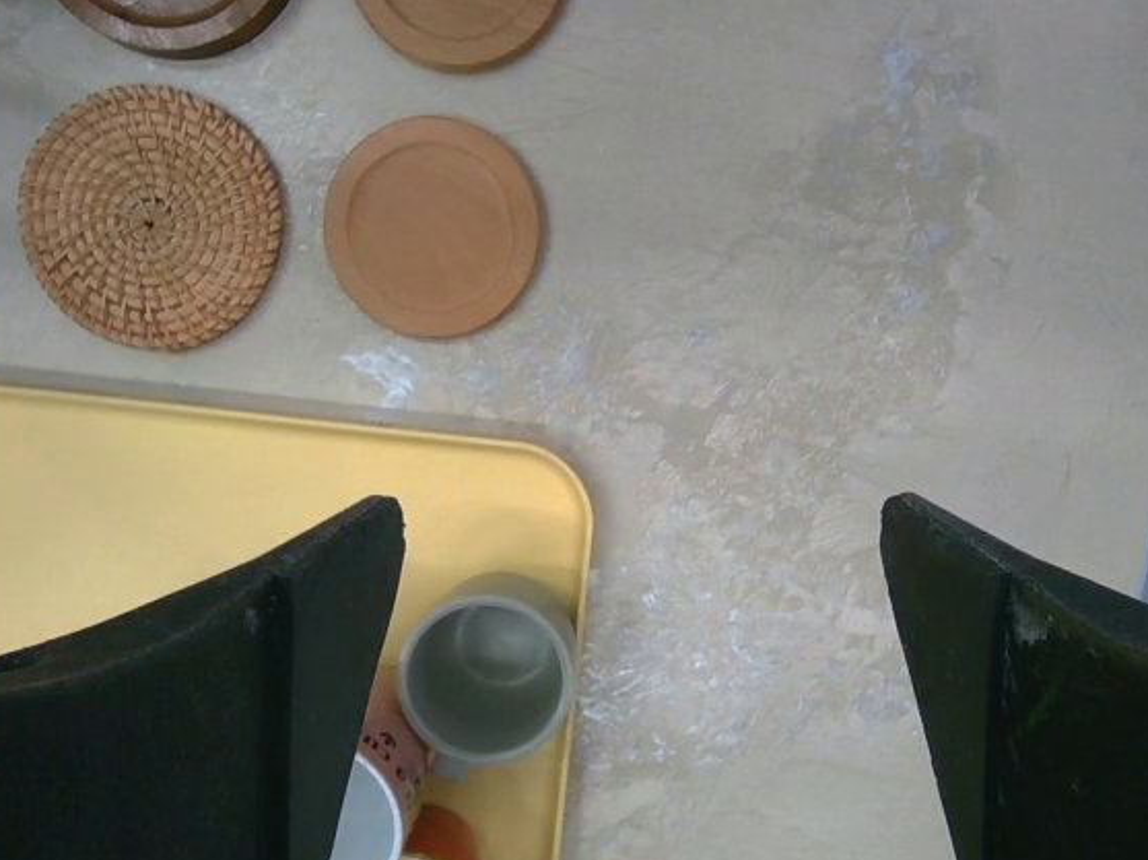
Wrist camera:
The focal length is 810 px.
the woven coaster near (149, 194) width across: 4.3in
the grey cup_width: 2.7in
